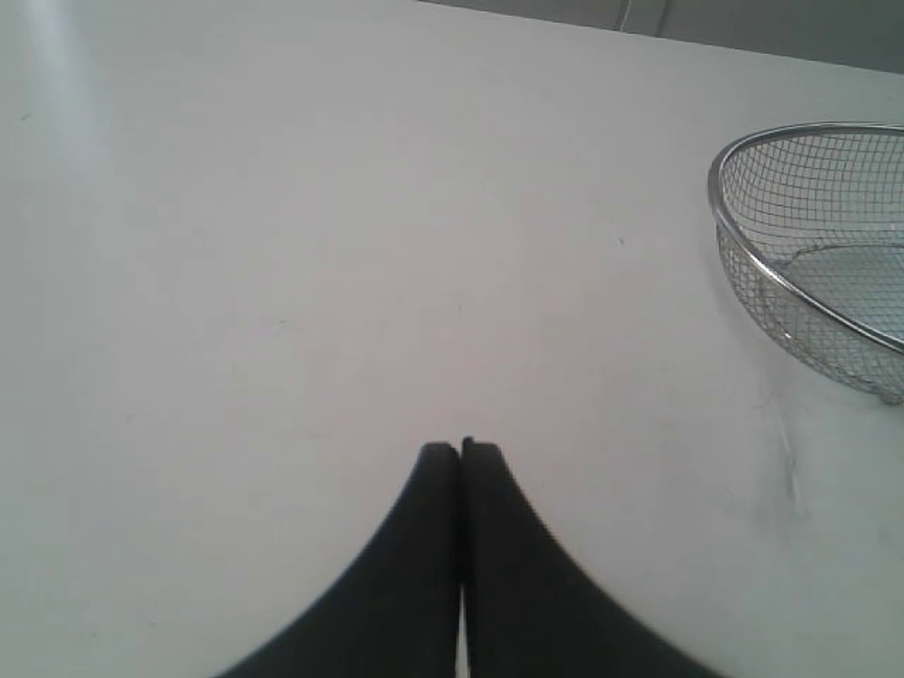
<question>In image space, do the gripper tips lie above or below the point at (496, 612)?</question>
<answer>In the photo, the gripper tips are above the point at (496, 612).</answer>
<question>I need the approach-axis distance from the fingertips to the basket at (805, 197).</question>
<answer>Something like 35.2 cm.</answer>
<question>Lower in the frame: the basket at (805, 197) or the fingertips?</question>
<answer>In the frame, the fingertips appear lower than the basket at (805, 197).</answer>
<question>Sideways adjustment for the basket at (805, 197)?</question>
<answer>Estimate: 23.0 cm right.</answer>
